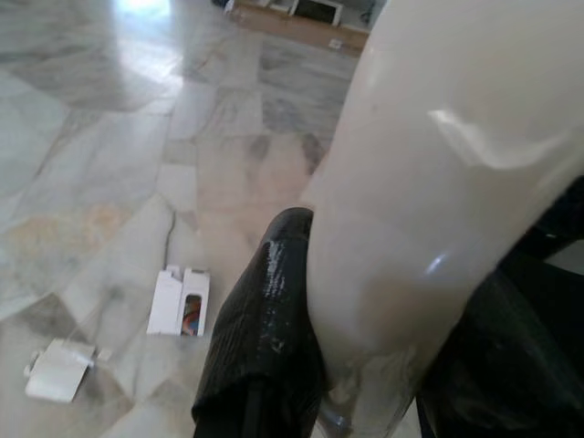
In this image, the depth of the point at (173, 399) is roughly 71 cm.
In camera coordinates, the point at (441, 119) has a depth of 7 cm.
In camera coordinates, the point at (14, 283) has a depth of 80 cm.
Looking at the point at (522, 128) and the point at (25, 245), what sits nearer the lens is the point at (522, 128).
The z-distance from the camera to the point at (99, 361) is 73 cm.
Looking through the camera, the point at (378, 128) is about 8 cm away.
In the real scene, the point at (14, 283) and the point at (378, 128) are separated by 97 cm, point to point.
